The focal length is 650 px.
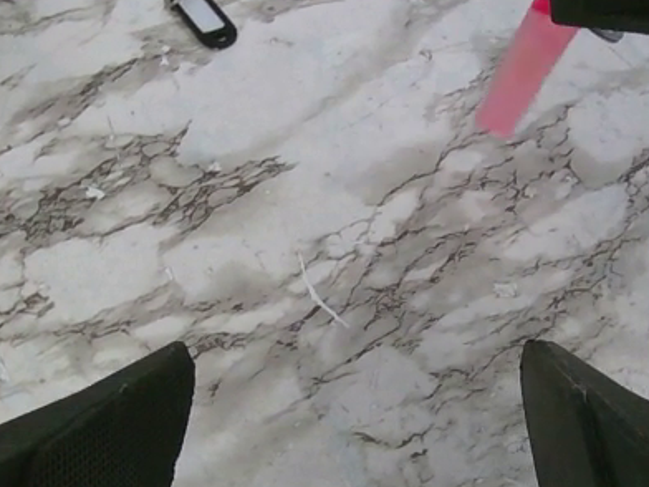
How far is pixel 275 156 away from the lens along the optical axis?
32.1 cm

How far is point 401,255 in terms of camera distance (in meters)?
0.292

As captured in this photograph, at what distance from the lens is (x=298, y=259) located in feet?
0.956

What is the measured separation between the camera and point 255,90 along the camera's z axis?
342mm

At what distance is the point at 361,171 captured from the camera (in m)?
0.316

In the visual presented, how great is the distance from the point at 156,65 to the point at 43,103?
0.058 m

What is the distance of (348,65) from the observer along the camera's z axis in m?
0.351

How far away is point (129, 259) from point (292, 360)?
0.086m

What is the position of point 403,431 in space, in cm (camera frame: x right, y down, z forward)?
(3.1, 7.4, 25.1)

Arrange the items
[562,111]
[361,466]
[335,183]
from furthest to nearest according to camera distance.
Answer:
[562,111], [335,183], [361,466]

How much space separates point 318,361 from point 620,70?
0.235 metres

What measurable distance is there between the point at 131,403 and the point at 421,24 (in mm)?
307

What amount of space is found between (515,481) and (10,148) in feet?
0.898

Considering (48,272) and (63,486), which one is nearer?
(63,486)

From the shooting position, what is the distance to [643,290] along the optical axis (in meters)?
0.280

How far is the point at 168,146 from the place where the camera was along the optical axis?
32.4 centimetres

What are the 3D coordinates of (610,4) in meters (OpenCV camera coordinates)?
(0.072, -0.060, 0.159)

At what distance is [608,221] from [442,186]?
0.266 ft

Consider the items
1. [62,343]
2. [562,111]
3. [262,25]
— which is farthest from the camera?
[262,25]

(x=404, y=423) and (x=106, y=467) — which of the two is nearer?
(x=106, y=467)

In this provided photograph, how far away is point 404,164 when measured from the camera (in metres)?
0.318

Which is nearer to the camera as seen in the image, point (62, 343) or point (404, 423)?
point (404, 423)

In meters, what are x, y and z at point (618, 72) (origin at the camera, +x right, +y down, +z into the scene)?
(0.163, -0.095, 0.349)
